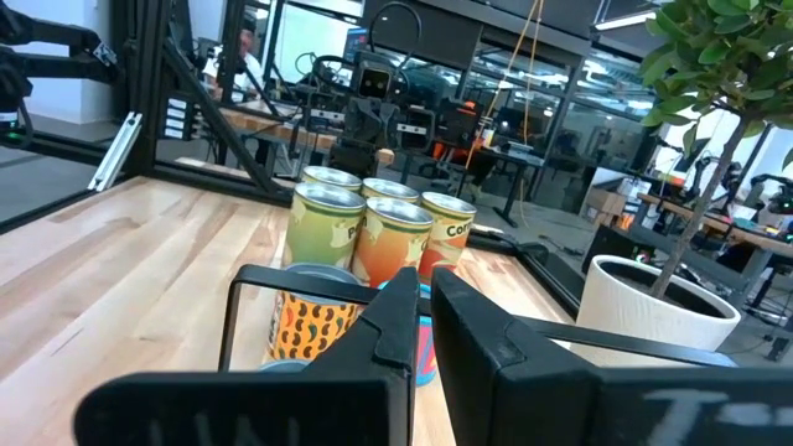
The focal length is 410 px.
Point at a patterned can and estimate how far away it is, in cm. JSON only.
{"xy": [398, 223], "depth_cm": 35.6}
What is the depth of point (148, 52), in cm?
63.0
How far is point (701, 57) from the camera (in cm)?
35.3
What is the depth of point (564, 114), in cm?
392.8
